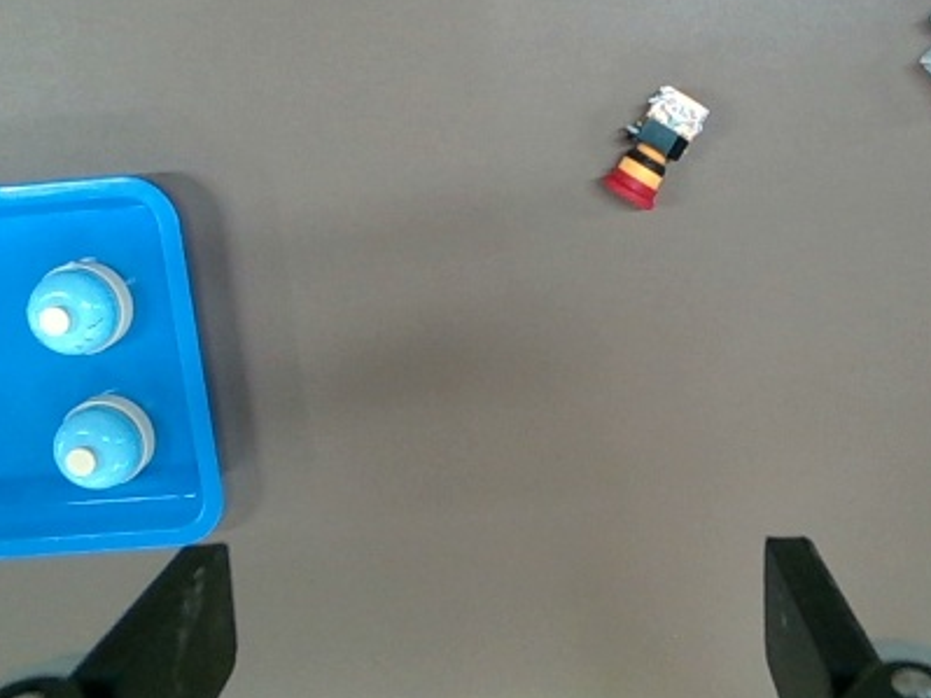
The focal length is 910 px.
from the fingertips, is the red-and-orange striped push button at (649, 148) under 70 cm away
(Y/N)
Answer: Y
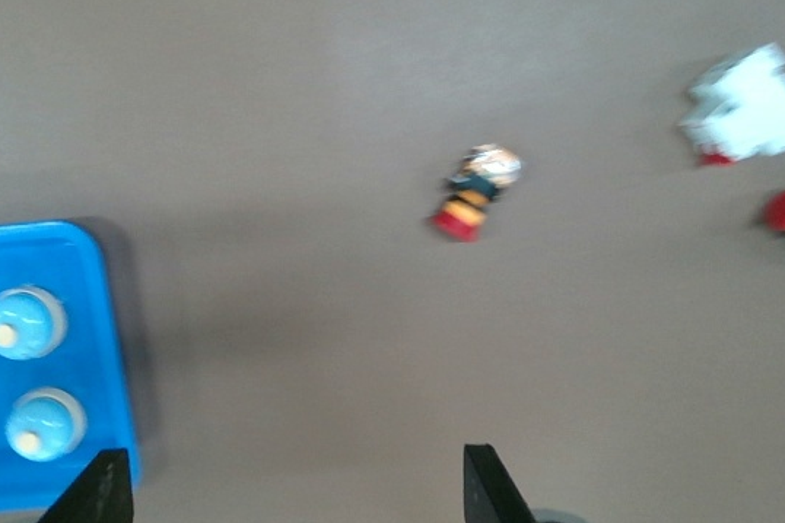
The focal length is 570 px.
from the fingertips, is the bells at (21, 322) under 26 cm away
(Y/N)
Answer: N
